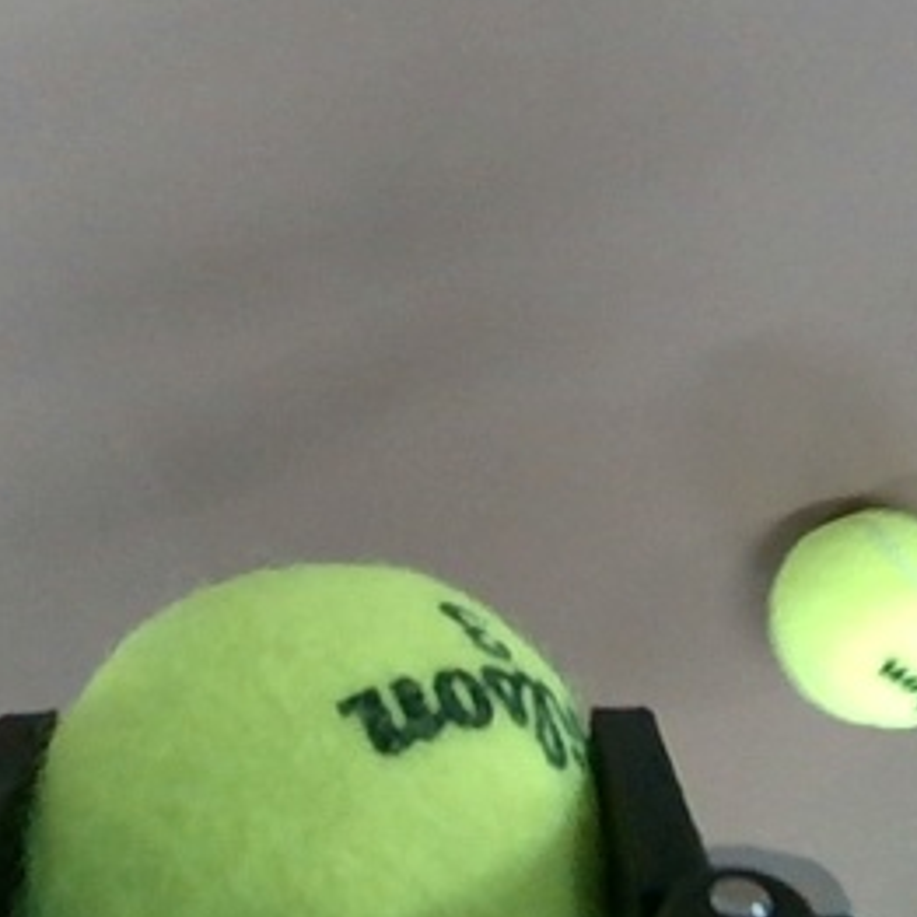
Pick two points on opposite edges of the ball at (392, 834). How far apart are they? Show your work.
Actual size ≈ 5.7 cm
Edge pixels: (26, 834), (596, 834)
Size in the image = 596 − 26 = 570 px
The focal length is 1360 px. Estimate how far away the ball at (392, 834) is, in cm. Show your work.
Depth = focal length × actual size ÷ size in the image = 1360 × 5.7 ÷ 570 = 13.6 cm
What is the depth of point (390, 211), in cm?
43.7
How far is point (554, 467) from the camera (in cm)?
46.5
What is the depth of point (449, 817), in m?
0.126
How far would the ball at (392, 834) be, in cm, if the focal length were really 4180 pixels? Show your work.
Depth = focal length × actual size ÷ size in the image = 4180 × 5.7 ÷ 570 = 41.8 cm
